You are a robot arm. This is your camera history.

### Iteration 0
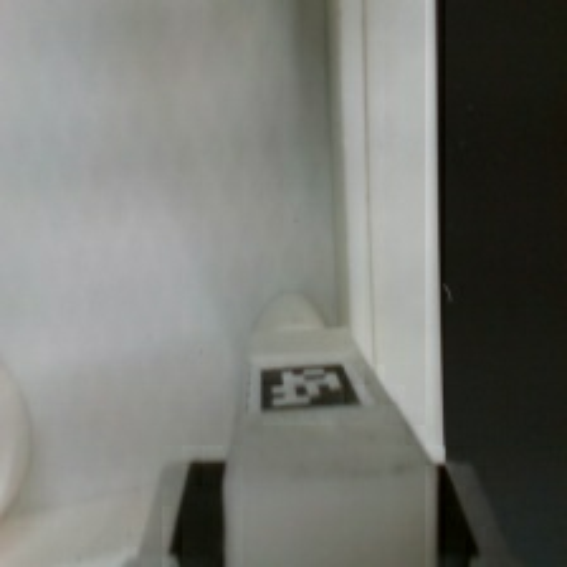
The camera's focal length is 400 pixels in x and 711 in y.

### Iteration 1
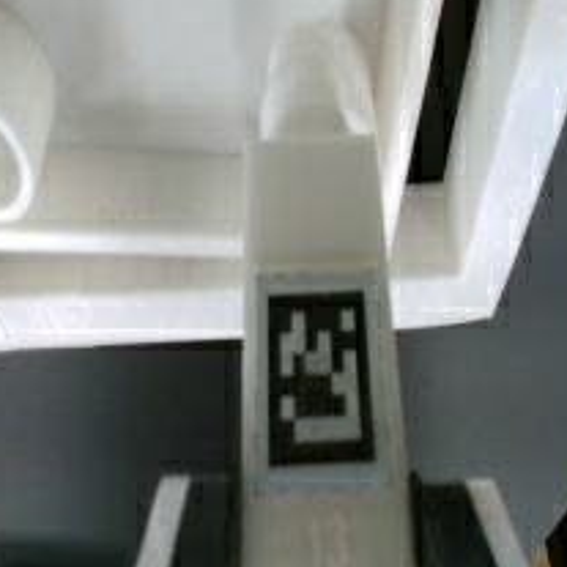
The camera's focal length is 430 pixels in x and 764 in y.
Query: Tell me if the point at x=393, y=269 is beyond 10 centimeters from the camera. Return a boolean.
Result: true
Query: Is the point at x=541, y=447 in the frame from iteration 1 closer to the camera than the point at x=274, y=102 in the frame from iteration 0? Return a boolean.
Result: false
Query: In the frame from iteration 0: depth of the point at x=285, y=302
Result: around 14.8 centimeters
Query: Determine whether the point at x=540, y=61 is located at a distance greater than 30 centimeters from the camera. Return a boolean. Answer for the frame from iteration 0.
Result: false
